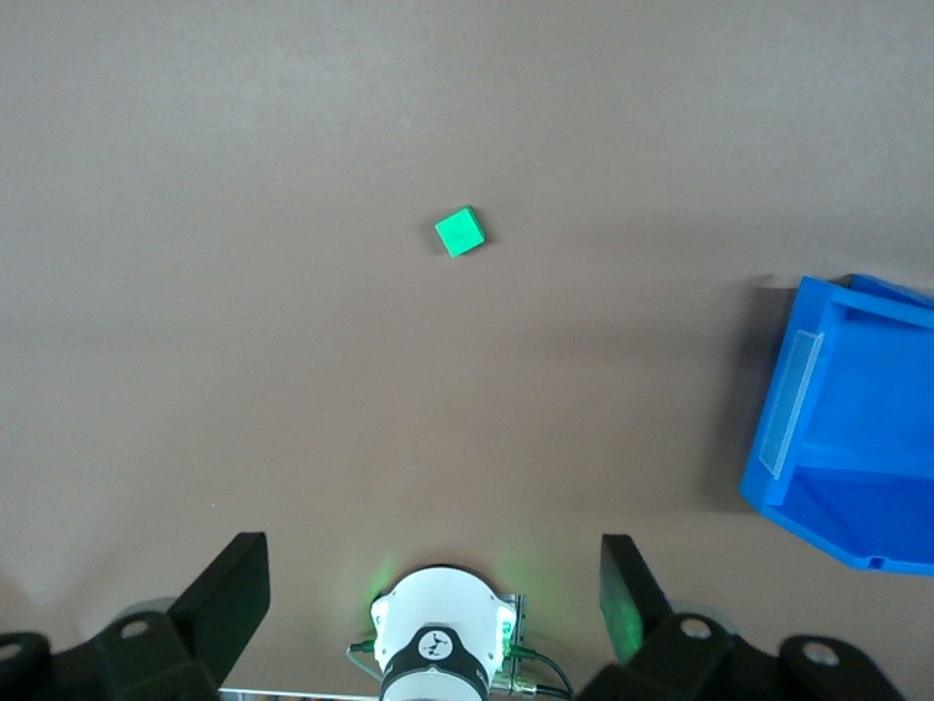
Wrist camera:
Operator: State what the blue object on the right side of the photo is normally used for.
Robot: It is normally used for holding and storing small items.
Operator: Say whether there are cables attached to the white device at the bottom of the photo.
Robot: Yes, there are.
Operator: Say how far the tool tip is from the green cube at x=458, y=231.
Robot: 40.9 centimetres
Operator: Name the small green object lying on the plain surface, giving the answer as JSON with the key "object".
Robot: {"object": "cube"}
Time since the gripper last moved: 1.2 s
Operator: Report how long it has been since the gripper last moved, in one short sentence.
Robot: The gripper last moved 1.2 s ago.
